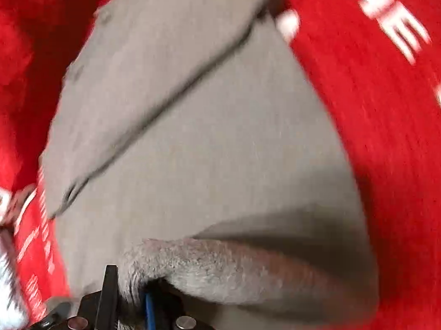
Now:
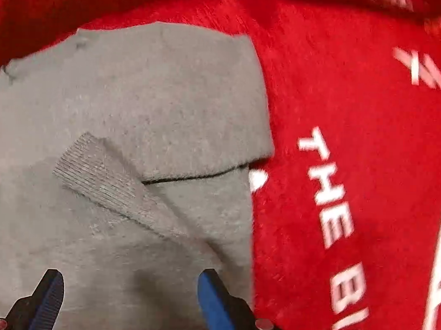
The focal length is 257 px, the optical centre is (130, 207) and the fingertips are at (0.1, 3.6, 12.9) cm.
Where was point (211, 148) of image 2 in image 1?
[223, 19]
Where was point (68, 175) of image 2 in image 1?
[134, 111]
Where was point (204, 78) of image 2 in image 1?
out of view
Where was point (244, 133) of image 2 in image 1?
out of view
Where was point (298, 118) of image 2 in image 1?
out of view
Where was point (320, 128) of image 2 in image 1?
out of view
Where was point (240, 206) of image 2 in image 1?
[278, 55]
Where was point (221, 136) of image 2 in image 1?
[226, 4]
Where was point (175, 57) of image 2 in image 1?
out of view
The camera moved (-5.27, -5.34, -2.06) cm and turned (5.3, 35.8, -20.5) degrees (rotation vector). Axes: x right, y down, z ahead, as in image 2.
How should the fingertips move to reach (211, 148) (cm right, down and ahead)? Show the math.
Same point in image 1: (223, 19)
Lens distortion: too large to triangulate
Depth by eye ~ 18.6 cm
Right of the camera ~ 6.2 cm
Down from the camera ~ -4.5 cm
Offset = (right, down, depth) - fingertips = (6.2, -4.5, 18.6) - (0.1, 3.6, 12.9) = (6.1, -8.1, 5.7) cm
If I closed now, would that point be between the fingertips? no
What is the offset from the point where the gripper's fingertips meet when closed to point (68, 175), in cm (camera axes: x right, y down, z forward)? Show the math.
Same point in image 1: (134, 111)
Lens distortion: small
Corrected for the turn = (134, 111) rotated by (-5.3, -35.8, 20.5) degrees = (-4, 101)
Parallax in y = 101 - 175 = -74 px
Pixels from centre = 101 - 207 = -106 px
Depth = (focal length * move down - pixels from centre * move ahead) / parallax = (257 * (-5.34) - (-106) * (-2.06)) / (-74) = (-1372.38 - 218.36) / (-74) = -1590.74 / (-74) = 21.5 cm
Right of the camera = (x - centre x) * depth / focal length = (68 - 130) * 21.5 / 257 = -5.2 cm
Down from the camera = (y - centre y) * depth / focal length = (175 - 207) * 21.5 / 257 = -2.7 cm
Offset = (right, down, depth) - fingertips = (-5.2, -2.7, 21.5) - (0.1, 3.6, 12.9) = (-5.3, -6.3, 8.6) cm
If I closed now, would that point be between the fingertips? no
